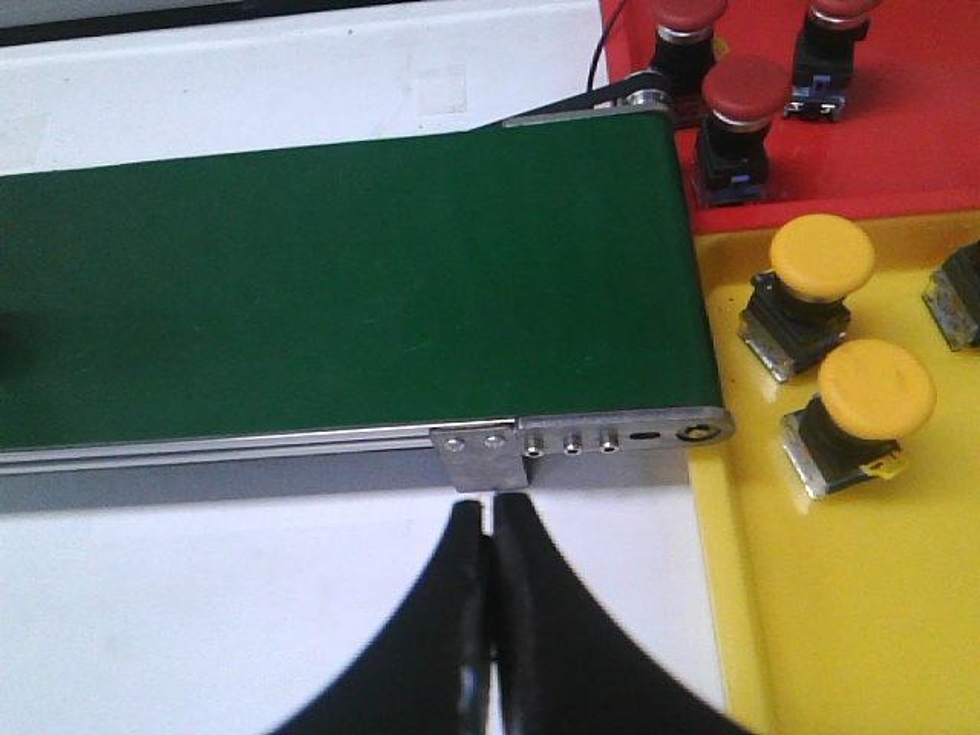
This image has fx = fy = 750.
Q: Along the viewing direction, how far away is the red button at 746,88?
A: Approximately 0.336 metres
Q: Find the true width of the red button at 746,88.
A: Approximately 0.037 metres
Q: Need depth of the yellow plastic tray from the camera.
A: Approximately 0.306 metres
